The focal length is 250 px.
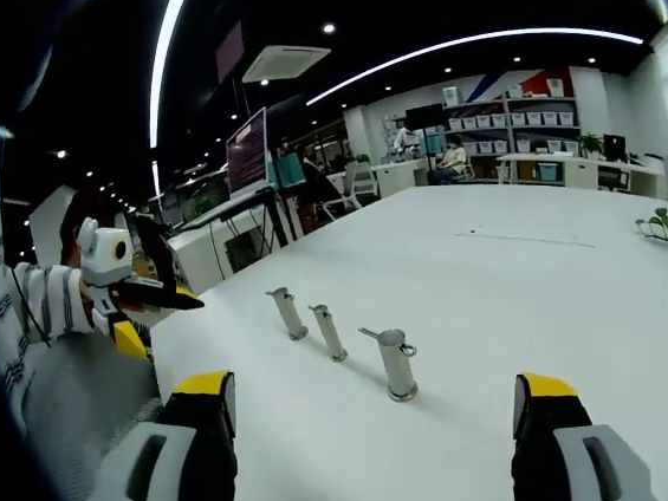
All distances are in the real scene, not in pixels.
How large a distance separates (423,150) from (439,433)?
14.292ft

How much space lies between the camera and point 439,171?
11.561ft

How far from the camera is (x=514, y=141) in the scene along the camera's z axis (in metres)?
3.57

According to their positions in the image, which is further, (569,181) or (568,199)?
(569,181)

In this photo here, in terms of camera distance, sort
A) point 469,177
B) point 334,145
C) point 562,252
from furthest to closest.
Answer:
point 334,145 → point 469,177 → point 562,252

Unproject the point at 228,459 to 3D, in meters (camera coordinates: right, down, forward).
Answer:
(-0.040, 0.071, 0.059)

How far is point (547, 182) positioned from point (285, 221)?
446.8cm

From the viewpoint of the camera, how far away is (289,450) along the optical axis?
5.99 inches

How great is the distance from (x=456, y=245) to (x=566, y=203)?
44.2 centimetres

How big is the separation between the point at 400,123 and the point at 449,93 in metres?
1.53

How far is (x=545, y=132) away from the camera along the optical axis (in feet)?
9.84

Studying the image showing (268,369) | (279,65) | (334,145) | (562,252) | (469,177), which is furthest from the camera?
(334,145)

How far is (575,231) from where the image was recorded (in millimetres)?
325

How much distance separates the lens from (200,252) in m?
1.84

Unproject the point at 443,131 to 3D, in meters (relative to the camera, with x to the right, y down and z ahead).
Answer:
(2.326, -2.665, 4.684)

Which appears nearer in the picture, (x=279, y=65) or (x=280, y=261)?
(x=280, y=261)

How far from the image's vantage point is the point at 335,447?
0.488ft

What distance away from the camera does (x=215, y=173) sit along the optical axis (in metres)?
5.20

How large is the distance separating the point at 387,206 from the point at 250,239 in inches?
73.29

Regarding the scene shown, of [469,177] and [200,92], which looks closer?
[200,92]

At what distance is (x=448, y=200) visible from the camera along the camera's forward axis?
2.480 ft

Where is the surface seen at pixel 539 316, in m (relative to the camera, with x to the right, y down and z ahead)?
(0.219, 0.068, 0.195)
